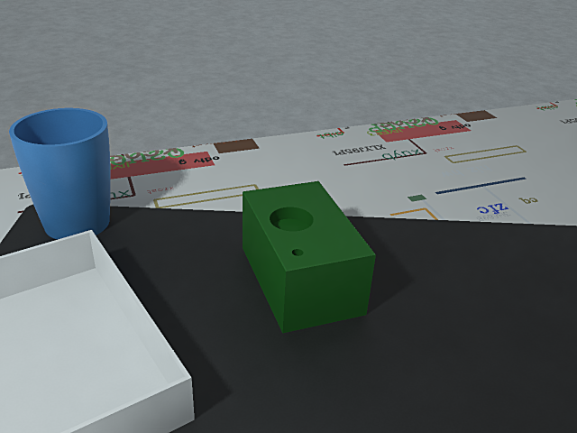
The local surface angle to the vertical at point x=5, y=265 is 0 deg.
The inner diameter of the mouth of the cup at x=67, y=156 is 4.9 cm.
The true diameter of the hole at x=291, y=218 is 2.4 cm.
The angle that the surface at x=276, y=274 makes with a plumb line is 0 deg.
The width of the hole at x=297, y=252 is 0.6 cm.
